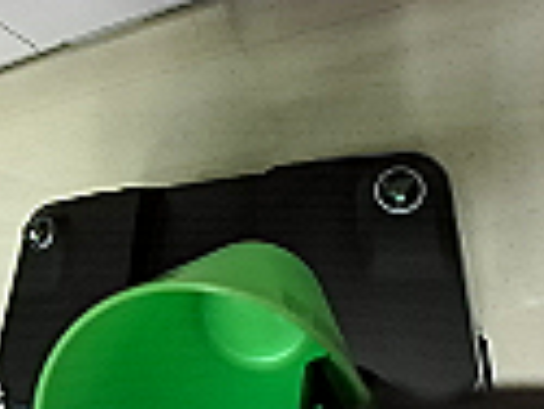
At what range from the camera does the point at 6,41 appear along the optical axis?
101.9cm

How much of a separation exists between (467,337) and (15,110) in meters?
1.305

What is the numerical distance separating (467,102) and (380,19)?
25.7 centimetres

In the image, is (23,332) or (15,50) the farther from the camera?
(15,50)

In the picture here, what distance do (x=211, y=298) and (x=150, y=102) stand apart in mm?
896

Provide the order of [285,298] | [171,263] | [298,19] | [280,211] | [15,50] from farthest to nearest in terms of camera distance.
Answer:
[15,50] → [298,19] → [171,263] → [280,211] → [285,298]

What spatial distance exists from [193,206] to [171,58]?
55.4 cm

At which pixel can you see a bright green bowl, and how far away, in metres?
(202, 337), 0.182 metres

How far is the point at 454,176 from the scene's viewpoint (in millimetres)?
698

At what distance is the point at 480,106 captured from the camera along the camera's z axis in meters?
0.715

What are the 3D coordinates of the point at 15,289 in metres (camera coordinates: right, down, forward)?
(-0.407, 0.135, 0.630)

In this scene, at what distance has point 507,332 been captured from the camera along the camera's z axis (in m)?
0.619

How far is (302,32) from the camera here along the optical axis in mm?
874

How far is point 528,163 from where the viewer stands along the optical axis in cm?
66.5

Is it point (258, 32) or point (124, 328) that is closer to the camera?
point (124, 328)

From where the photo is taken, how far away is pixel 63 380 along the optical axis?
143 mm

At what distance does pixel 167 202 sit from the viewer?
620mm

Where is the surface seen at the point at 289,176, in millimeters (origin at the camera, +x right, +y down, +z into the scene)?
(22, -36, 497)
